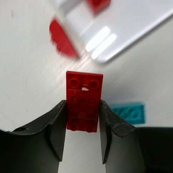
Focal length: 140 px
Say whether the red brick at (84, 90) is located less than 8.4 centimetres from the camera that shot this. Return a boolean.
false
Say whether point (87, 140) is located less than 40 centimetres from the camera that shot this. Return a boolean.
true
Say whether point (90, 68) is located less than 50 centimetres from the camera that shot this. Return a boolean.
true
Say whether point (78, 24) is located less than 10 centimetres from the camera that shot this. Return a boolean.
false
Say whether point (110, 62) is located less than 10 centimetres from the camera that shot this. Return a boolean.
false
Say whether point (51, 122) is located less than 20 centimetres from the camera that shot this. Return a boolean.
true
